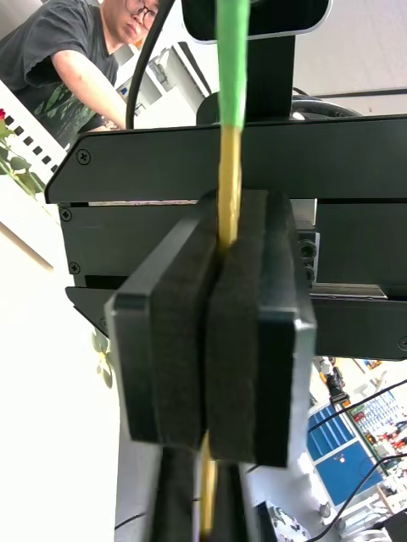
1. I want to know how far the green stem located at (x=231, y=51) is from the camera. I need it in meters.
It's about 0.054m away.
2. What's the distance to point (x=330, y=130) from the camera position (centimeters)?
Close to 8.2cm.
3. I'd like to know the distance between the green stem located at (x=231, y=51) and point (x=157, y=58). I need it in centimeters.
Straight line: 591.8cm.
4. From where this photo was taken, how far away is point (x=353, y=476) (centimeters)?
354.3cm from the camera.
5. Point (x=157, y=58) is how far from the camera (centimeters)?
About 498.6cm.
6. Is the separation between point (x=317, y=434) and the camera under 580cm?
yes
